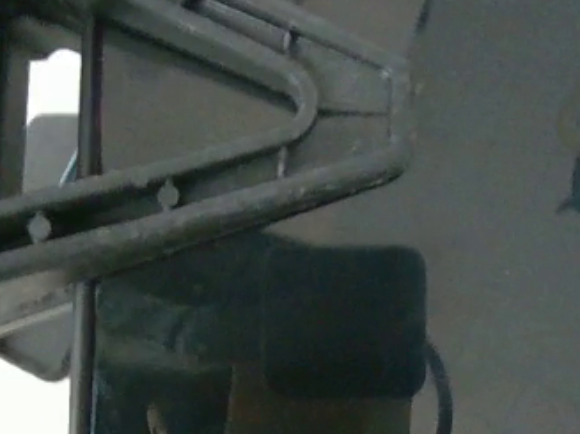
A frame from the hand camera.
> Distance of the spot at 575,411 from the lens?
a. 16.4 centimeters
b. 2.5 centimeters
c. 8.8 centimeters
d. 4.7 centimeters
c. 8.8 centimeters
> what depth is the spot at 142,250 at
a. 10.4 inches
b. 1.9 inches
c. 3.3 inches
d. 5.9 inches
c. 3.3 inches
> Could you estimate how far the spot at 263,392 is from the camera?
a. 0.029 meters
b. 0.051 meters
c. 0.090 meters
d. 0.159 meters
c. 0.090 meters
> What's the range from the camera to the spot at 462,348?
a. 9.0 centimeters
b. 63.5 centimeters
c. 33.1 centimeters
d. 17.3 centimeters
a. 9.0 centimeters
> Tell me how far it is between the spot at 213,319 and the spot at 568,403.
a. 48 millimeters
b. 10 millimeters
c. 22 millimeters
a. 48 millimeters
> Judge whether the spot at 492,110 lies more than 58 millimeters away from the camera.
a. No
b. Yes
b. Yes
